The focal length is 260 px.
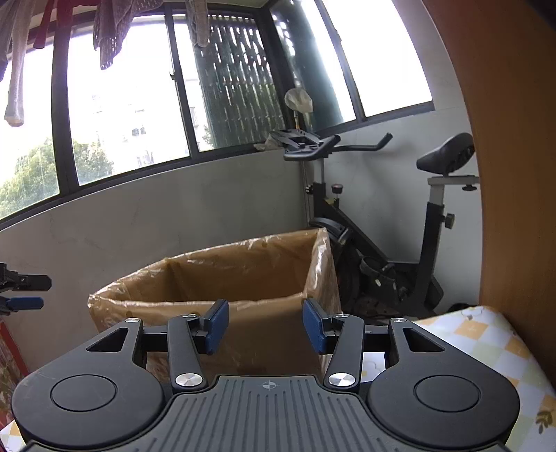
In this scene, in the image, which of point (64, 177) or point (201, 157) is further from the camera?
point (201, 157)

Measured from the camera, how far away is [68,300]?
0.973 metres

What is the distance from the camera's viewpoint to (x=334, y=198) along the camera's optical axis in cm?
116.0

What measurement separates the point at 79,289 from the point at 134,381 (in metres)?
1.306

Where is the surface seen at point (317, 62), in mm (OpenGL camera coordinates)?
(348, 1233, -1448)

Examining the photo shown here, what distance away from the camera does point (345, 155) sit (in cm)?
135.5

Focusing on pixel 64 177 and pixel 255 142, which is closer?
pixel 64 177

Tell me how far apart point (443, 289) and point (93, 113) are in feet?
6.854

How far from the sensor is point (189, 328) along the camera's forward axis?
0.086 metres

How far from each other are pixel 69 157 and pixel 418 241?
1.870m

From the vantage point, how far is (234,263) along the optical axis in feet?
1.380

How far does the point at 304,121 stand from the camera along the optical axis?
167.3cm

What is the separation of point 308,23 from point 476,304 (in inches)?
79.45

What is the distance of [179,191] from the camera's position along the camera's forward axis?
4.126ft

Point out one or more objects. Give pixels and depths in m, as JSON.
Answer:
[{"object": "lined box", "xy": [243, 278], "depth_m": 0.419}]

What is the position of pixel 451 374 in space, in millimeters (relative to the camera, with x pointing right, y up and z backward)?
(50, -36, -50)

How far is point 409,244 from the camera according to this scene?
3.846 ft
